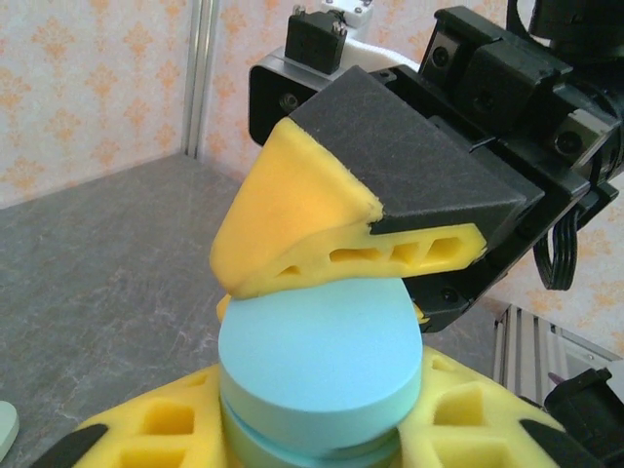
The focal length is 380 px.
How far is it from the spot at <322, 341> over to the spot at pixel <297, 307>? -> roughly 0.4 inches
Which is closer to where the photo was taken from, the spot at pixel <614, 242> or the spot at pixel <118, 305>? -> the spot at pixel <118, 305>
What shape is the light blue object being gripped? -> A short, rounded cylinder
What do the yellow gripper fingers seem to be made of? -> They seem to be made of a flexible plastic or rubbery material.
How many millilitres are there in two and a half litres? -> There are 2,500 millilitres in two and a half litres.
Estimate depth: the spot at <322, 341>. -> roughly 2.8 inches
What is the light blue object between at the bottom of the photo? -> Two yellow gripper fingers
